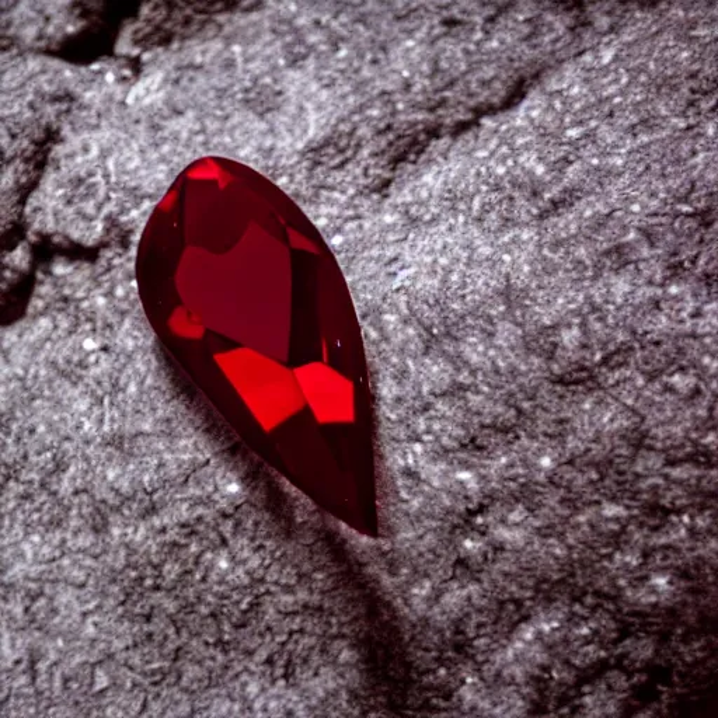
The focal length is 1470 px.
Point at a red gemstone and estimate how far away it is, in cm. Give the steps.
Position in the image: (264, 328)
Edge pixels: (183, 174), (370, 533)
Span in pixels = sqrt((370 - 183)**2 + (533 - 174)**2) = 405 px
True span ~ 1.8 cm
Depth = focal length * true span / span in pixels = 1470 * 1.8 / 405 = 6.5 cm
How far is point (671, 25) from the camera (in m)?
0.065
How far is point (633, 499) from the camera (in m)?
0.063
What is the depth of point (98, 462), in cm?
6.7
